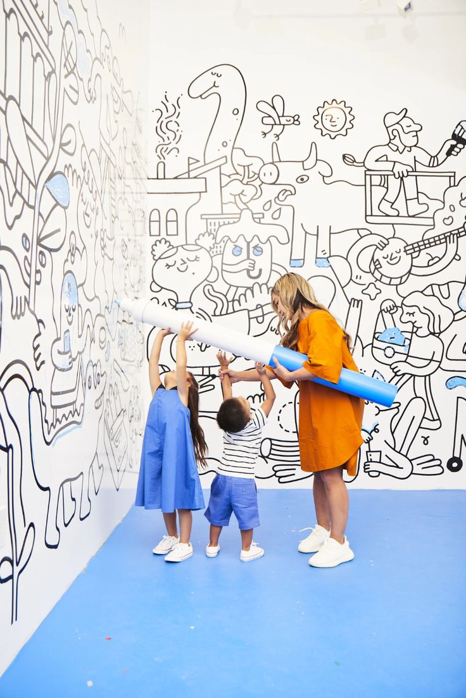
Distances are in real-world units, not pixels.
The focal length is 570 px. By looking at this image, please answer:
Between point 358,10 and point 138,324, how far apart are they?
2.45 m

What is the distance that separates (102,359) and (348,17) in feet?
9.04

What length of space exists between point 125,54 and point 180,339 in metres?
1.63

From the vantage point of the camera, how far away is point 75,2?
2.17 metres

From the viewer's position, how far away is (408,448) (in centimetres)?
363

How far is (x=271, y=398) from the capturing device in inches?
101

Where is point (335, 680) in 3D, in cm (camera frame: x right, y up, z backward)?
(27, -89, -154)

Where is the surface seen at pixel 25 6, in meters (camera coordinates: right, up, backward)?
(-0.60, 1.00, -1.67)

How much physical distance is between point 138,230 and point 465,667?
2.68 metres

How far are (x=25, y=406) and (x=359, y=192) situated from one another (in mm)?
2685

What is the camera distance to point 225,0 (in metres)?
3.66

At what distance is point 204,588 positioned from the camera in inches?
83.7

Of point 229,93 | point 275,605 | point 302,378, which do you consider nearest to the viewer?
point 275,605

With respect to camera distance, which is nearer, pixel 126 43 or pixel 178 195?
pixel 126 43

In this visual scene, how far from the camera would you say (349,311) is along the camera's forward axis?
12.0 feet

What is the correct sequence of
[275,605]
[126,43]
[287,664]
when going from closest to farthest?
1. [287,664]
2. [275,605]
3. [126,43]

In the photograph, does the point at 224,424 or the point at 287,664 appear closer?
the point at 287,664

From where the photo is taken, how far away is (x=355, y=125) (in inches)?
143

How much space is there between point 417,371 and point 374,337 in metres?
0.35

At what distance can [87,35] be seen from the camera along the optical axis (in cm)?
232

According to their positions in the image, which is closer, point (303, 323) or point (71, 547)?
point (71, 547)

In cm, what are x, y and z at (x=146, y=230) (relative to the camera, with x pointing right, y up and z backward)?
(-55, 75, -363)

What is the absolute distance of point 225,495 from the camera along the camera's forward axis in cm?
245
